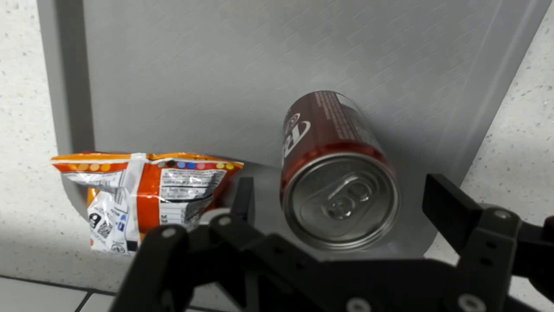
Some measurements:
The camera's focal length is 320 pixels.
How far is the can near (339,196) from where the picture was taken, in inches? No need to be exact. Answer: Around 6 inches
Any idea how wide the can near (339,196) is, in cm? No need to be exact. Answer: Around 5 centimeters
